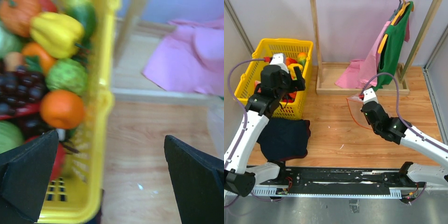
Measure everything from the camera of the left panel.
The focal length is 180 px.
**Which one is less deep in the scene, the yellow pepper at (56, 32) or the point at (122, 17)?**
That's the yellow pepper at (56, 32).

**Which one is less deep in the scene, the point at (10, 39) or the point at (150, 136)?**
That's the point at (10, 39).

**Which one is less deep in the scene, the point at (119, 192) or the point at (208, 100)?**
That's the point at (119, 192).

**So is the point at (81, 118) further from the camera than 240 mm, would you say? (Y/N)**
Y.

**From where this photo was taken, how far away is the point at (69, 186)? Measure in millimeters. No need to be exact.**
About 312 mm.

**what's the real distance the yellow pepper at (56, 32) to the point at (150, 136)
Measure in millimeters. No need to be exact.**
roughly 334 mm

